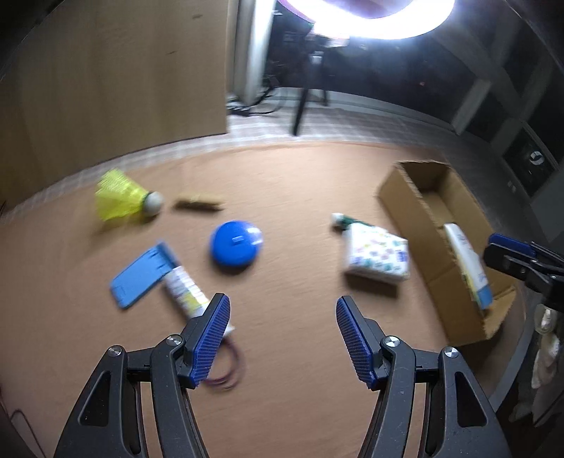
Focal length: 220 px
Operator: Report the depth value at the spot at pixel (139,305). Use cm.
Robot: About 17 cm.
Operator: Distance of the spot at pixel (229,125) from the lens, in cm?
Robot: 34 cm or so.
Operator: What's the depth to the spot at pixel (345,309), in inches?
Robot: That's 4 in.
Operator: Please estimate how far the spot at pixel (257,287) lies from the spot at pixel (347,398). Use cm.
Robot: Estimated: 14 cm.
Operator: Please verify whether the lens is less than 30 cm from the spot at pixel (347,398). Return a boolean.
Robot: true
